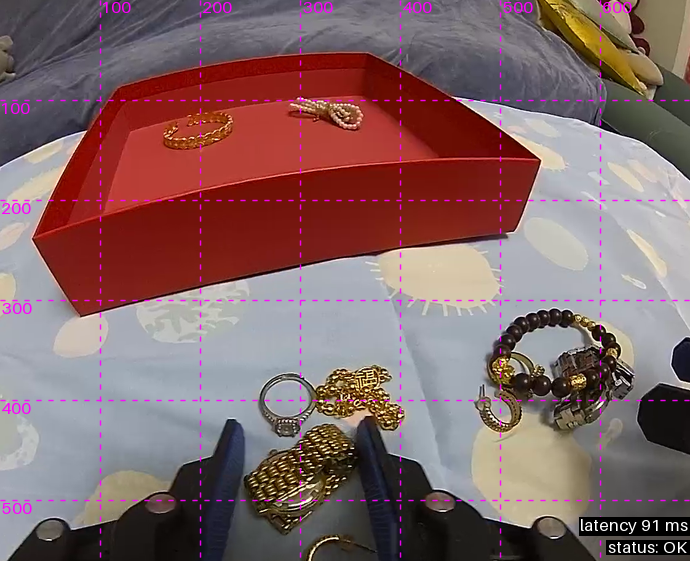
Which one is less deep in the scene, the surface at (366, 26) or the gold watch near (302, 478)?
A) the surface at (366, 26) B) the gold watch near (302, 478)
B
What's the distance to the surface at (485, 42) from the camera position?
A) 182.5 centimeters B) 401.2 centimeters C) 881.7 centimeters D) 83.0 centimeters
D
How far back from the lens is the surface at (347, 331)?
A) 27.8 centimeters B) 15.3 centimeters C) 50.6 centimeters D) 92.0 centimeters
B
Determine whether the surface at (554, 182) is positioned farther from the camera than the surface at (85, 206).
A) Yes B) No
A
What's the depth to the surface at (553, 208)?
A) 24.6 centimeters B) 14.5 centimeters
A
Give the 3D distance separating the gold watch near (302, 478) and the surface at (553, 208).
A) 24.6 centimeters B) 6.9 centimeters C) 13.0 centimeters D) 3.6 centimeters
A
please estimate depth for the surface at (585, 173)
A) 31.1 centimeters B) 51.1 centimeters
A
